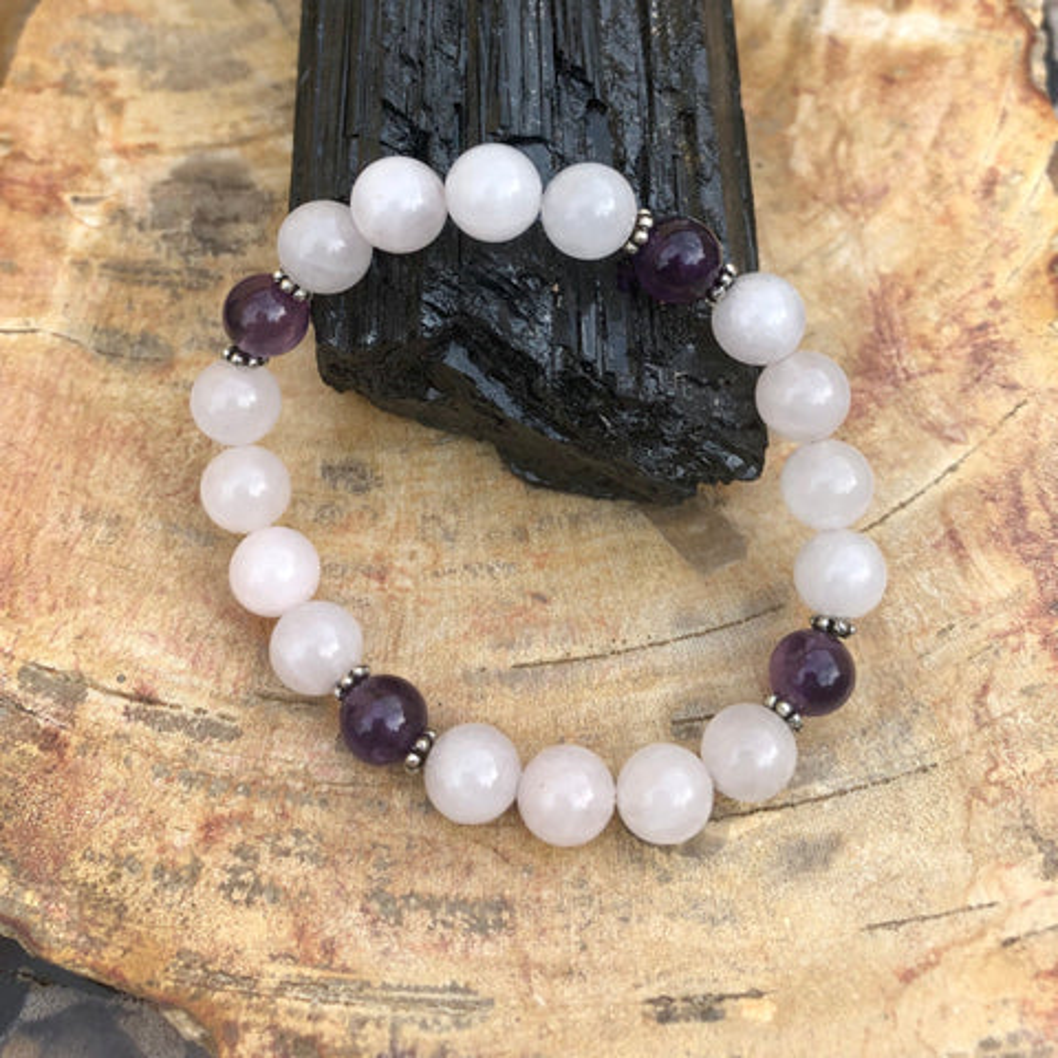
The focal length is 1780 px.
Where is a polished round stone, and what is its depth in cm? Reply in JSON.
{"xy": [664, 794], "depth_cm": 14.4}
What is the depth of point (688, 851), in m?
0.145
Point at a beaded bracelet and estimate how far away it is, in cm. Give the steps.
Pixel: (338, 640)
Opposite edges: (305, 203), (774, 792)
Span in pixels = √((774 - 305)² + (792 - 203)²) = 753 px
Real span ≈ 6.4 cm
Distance = focal length · real span / span in pixels = 1780 · 6.4 / 753 = 15.1 cm
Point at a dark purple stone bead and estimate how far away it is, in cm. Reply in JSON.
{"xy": [812, 673], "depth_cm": 14.7}
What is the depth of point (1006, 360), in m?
0.159
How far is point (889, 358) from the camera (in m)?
0.162
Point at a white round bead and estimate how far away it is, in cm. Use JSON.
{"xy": [748, 752], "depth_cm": 14.5}
